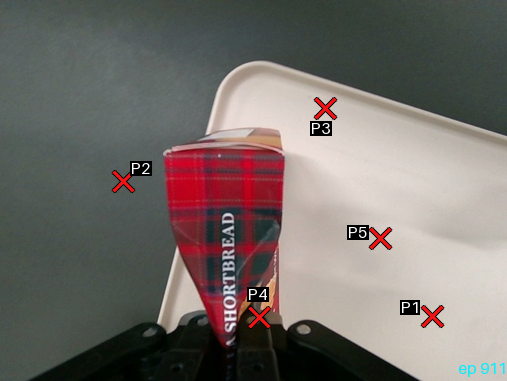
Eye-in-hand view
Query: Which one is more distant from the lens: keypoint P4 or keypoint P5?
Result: Keypoint P5 is more distant.
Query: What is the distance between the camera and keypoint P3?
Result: Depth: 256 mm.
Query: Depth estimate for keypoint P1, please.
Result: Depth: 281 mm.
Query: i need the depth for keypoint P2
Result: I'd estimate 260 mm.
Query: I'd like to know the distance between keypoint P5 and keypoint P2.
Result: approx 228 mm
